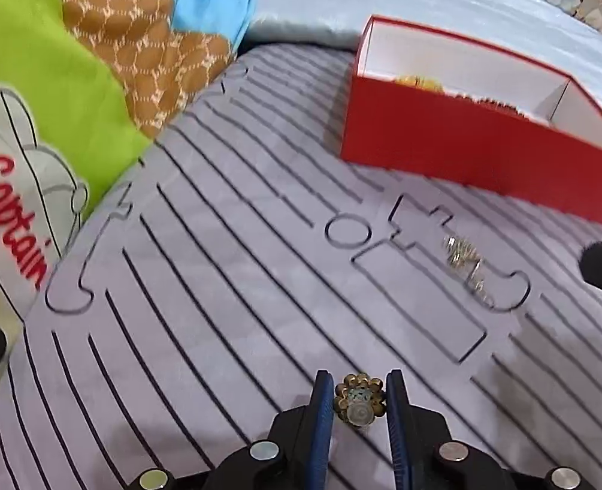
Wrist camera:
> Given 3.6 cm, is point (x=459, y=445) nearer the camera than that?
No.
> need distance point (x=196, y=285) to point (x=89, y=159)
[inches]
4.8 in.
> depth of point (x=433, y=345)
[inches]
6.3 in.
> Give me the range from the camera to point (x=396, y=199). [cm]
22.4 cm.
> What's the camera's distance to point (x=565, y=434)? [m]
0.127 m.
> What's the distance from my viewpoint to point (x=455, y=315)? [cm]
17.1 cm.
